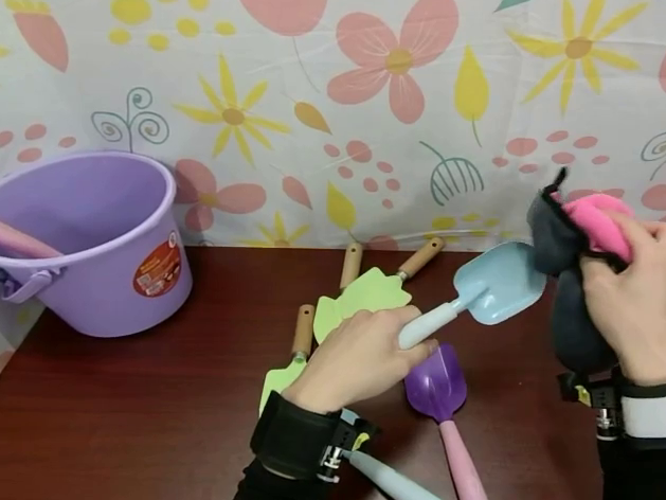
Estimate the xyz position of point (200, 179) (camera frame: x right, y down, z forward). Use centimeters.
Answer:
(-16.5, -9.9, 66.5)

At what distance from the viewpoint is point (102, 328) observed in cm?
65.5

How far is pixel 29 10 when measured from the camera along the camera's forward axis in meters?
0.524

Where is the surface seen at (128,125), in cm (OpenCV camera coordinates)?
(-23.4, -15.9, 62.0)

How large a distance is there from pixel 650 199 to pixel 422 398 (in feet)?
1.303

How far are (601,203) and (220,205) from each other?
0.480m

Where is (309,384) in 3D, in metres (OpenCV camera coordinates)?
(-0.018, 0.115, 0.391)

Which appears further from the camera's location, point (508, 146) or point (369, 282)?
point (369, 282)

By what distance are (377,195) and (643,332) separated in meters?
0.380

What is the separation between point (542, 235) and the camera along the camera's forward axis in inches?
16.50

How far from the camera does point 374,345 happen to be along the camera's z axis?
1.335 feet

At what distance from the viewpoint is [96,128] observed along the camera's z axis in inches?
24.93

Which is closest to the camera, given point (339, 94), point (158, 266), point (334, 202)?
point (339, 94)

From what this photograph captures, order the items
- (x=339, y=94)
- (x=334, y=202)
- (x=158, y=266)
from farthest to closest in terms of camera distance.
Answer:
(x=334, y=202) → (x=158, y=266) → (x=339, y=94)

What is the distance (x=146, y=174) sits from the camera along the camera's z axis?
2.489ft

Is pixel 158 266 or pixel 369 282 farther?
pixel 369 282

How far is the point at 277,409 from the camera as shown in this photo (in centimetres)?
38.7

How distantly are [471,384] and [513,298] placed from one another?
0.174 metres

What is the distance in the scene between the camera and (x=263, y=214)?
700 mm

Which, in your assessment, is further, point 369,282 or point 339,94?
point 369,282

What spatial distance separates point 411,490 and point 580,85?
0.462 m

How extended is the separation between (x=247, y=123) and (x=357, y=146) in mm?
125

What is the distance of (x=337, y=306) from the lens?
65.0 centimetres
